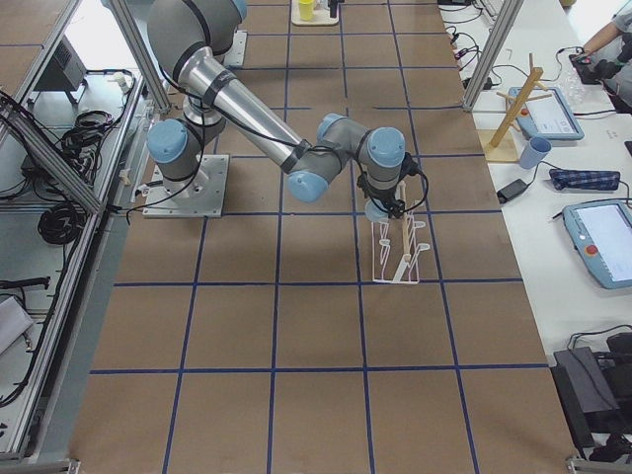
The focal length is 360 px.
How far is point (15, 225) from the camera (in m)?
1.915
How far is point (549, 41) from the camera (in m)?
1.743
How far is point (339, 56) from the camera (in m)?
1.571
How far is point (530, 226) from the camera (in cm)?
123.7
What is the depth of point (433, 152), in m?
1.305
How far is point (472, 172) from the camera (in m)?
1.259
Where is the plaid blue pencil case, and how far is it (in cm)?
(573, 179), 129.2 cm
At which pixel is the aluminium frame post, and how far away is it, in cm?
(505, 21), 110.4 cm
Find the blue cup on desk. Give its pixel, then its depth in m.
(537, 148), 1.301 m
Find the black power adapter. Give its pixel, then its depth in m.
(511, 191), 1.285 m
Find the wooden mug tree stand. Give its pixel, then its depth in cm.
(503, 143), 140.1 cm
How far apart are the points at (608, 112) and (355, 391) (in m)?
1.542
